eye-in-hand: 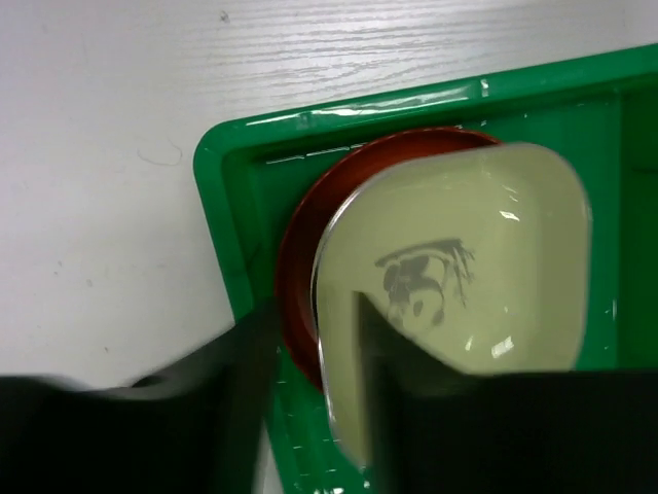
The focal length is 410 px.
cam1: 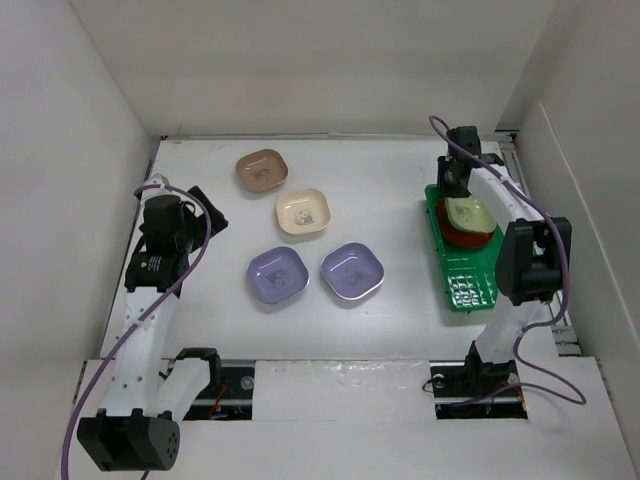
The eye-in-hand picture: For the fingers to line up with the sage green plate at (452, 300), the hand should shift 2.8 inches right.
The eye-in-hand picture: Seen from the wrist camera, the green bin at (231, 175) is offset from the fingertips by 1.6 inches left.
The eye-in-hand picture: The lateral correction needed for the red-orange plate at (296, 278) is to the left.
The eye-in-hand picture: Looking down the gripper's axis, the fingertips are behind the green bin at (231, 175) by 2.5 inches.
